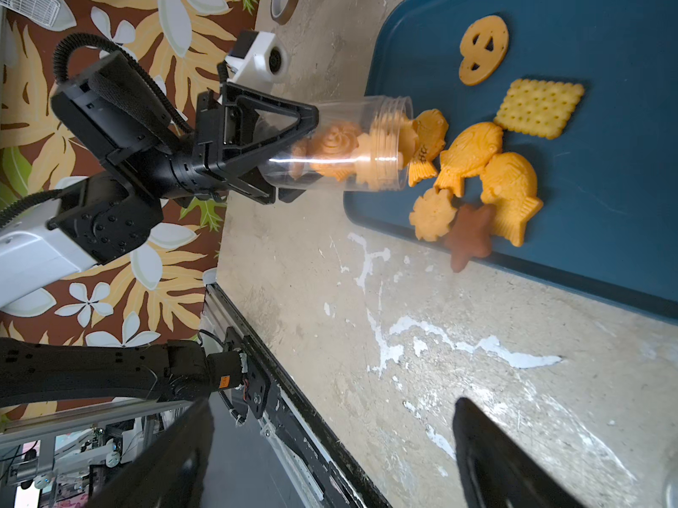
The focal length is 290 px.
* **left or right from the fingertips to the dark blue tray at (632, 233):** right
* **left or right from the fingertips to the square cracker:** right
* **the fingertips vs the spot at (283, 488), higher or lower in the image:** higher
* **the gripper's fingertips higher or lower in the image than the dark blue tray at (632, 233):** lower
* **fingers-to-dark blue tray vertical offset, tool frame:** 2.4 centimetres up
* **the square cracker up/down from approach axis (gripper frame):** 8.5 centimetres up
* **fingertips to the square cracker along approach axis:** 15.7 centimetres
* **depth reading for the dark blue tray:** 16.4 centimetres
